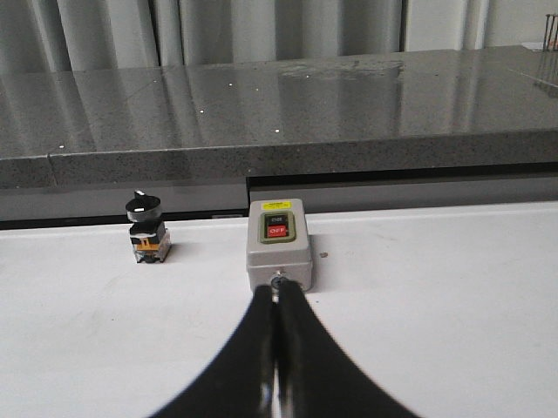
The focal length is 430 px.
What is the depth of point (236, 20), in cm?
105.1
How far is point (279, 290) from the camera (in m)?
0.109
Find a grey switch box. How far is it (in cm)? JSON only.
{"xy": [277, 247], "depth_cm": 37.8}
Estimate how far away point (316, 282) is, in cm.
40.8
